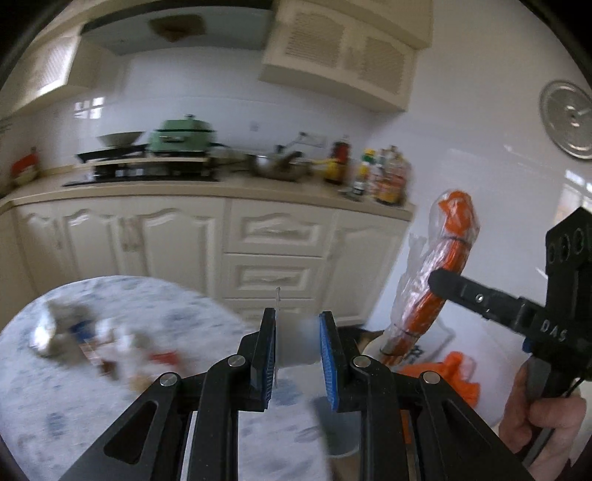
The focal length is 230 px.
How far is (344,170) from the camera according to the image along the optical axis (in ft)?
3.907

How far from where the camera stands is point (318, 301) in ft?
3.732

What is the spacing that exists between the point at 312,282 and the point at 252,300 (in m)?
0.283

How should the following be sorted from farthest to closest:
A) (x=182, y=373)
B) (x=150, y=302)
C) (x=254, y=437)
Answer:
1. (x=150, y=302)
2. (x=182, y=373)
3. (x=254, y=437)

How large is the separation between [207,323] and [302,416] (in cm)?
19.4

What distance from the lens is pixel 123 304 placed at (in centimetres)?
32.1

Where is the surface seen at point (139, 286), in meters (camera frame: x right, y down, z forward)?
(-0.279, 0.052, 0.368)

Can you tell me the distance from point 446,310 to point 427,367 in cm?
24.1

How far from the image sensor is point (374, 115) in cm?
122.1

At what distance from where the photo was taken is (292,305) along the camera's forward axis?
111.4cm

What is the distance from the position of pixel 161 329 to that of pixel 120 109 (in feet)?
4.590

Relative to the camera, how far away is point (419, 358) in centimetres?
77.0

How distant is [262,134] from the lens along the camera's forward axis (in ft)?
3.907

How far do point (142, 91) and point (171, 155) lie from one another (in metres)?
0.673

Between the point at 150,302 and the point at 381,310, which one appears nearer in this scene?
the point at 150,302

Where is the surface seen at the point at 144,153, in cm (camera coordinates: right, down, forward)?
(-63.5, -45.1, 80.4)

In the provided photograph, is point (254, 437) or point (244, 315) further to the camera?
point (244, 315)

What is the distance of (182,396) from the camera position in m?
0.061

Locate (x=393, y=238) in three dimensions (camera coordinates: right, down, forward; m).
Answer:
(0.477, -0.095, 1.035)

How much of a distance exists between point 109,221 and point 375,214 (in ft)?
3.590

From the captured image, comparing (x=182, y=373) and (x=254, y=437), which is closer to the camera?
(x=254, y=437)

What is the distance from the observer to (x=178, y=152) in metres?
0.781

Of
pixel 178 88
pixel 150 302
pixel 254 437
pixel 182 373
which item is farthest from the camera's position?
pixel 178 88
